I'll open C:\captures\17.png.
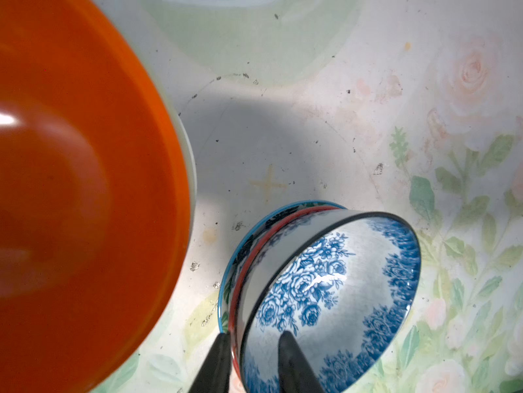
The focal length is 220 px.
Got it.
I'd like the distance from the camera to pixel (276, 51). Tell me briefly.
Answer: Looks like 17.8 cm.
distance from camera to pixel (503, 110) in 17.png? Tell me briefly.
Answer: Its depth is about 26.1 cm.
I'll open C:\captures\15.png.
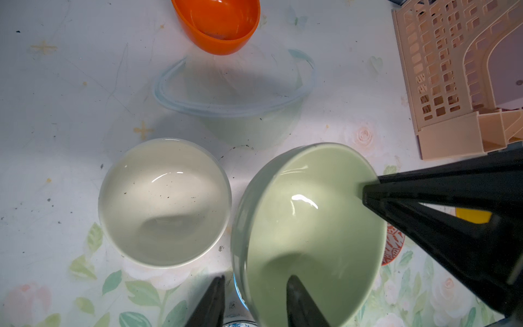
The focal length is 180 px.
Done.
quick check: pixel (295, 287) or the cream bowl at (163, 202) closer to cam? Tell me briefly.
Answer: Closer: pixel (295, 287)
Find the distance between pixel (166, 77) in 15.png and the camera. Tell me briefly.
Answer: I'd estimate 25.3 cm.
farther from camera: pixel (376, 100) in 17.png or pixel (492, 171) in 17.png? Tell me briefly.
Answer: Looks like pixel (492, 171) in 17.png.
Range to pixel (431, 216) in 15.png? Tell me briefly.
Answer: Maybe 9.9 cm.
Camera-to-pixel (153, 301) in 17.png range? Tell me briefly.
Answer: The camera is 6.2 cm from pixel (153, 301) in 17.png.
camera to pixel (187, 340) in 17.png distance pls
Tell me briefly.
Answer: About 17.9 cm from the camera.
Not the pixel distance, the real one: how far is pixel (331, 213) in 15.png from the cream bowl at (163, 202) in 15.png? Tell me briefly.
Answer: Just about 18.8 cm.
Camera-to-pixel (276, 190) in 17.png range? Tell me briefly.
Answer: Approximately 19.0 cm.
